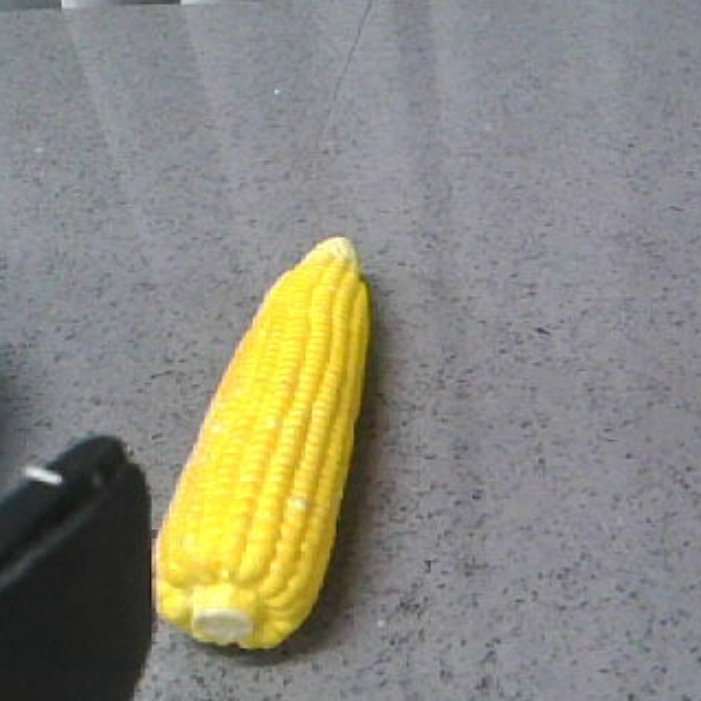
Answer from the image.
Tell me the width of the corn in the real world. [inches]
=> 1.9in
